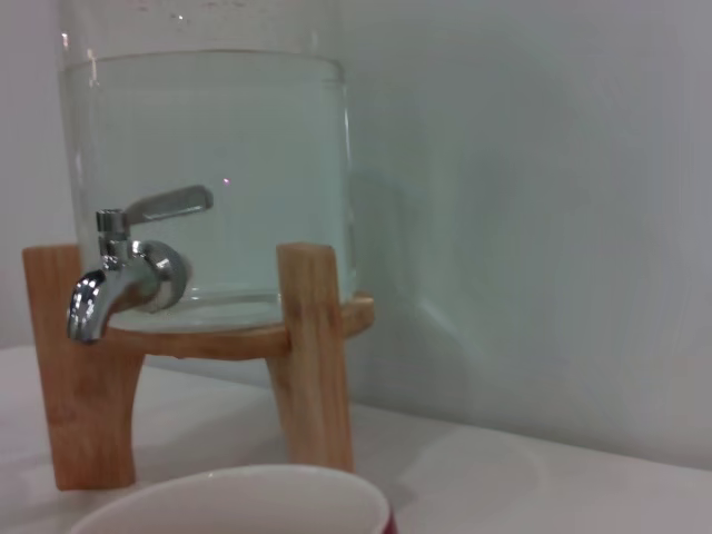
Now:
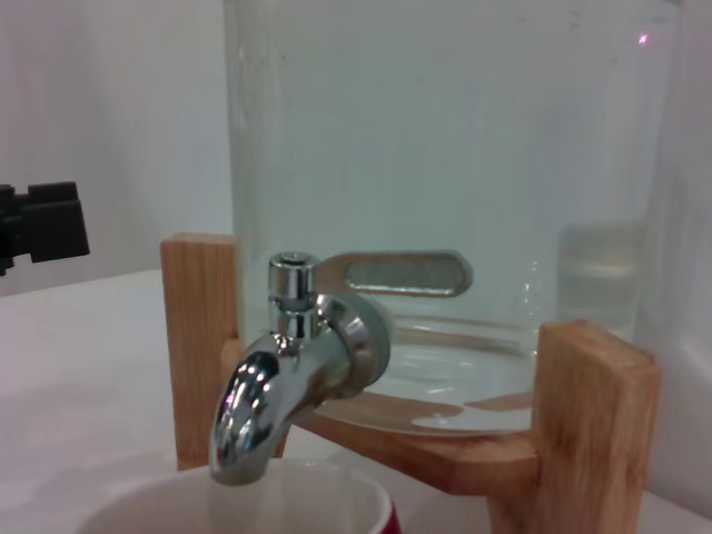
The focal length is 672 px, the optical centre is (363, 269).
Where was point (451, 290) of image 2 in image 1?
[201, 207]
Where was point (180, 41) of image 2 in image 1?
[29, 144]
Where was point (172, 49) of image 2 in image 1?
[22, 151]
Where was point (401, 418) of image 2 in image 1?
[201, 325]
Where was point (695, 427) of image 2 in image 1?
[441, 360]
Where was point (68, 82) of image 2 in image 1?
out of view
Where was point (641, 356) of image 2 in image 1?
[324, 245]
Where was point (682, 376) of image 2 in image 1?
[427, 325]
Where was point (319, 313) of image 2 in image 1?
[135, 250]
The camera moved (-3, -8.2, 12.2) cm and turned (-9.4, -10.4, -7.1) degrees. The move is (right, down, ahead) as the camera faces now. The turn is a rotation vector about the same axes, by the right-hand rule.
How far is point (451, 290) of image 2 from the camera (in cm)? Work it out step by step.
In image 1: (201, 207)
Lens distortion: small
Corrected for the turn = (201, 207) rotated by (9.4, 10.4, 7.1) degrees = (339, 84)
Shift in y = 84 - 290 = -206 px
Pixels from centre = 84 - 269 = -185 px
Depth = (focal length * move down - pixels from centre * move ahead) / shift = (672 * (-8.2) - (-185) * 12.2) / (-206) = (-5510.4 - (-2257)) / (-206) = -3253.4 / (-206) = 15.8 cm
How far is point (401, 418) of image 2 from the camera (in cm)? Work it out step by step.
In image 1: (201, 325)
Lens distortion: small
Corrected for the turn = (201, 325) rotated by (9.4, 10.4, 7.1) degrees = (327, 202)
Shift in y = 202 - 418 = -216 px
Pixels from centre = 202 - 269 = -67 px
Depth = (focal length * move down - pixels from centre * move ahead) / shift = (672 * (-8.2) - (-67) * 12.2) / (-216) = (-5510.4 - (-817.4)) / (-216) = -4693 / (-216) = 21.7 cm
